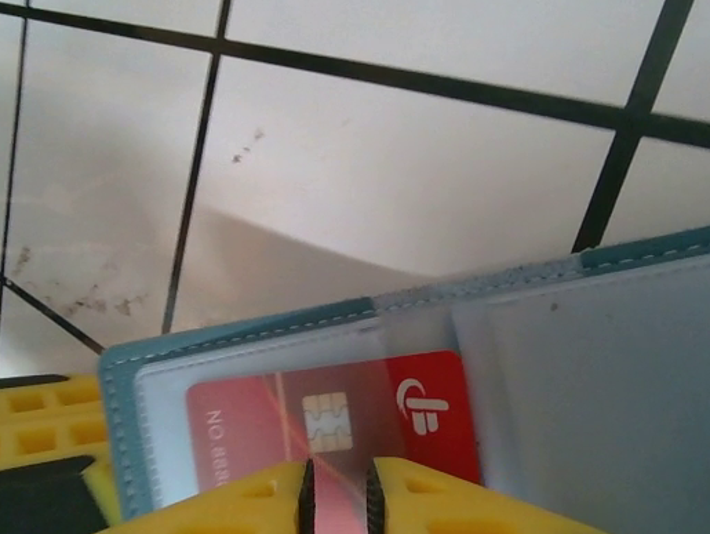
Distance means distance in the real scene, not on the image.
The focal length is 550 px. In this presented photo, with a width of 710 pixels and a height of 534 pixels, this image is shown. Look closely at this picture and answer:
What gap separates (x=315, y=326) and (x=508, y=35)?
0.211 ft

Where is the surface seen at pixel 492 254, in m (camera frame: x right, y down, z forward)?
(0.026, -0.002, 0.104)

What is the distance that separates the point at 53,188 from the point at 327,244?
11.9 centimetres

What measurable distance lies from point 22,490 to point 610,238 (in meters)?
0.116

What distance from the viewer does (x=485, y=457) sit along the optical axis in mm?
97

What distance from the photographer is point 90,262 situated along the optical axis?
176mm

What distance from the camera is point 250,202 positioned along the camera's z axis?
13.7 centimetres

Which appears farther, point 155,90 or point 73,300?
point 73,300

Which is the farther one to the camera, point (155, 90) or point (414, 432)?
point (155, 90)

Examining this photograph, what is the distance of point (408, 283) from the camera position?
0.375ft

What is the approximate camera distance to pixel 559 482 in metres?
0.093

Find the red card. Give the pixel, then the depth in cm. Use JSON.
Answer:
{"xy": [330, 413], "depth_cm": 10.1}

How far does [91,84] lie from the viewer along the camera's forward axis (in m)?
0.170

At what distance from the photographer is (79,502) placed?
0.105 meters

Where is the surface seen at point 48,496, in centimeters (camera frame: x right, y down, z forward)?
(-6.0, 4.5, 10.1)

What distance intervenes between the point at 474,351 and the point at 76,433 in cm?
9.2

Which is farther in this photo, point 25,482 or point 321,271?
point 321,271

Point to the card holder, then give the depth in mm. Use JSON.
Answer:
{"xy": [605, 351], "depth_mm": 91}

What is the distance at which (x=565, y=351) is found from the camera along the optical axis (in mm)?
94
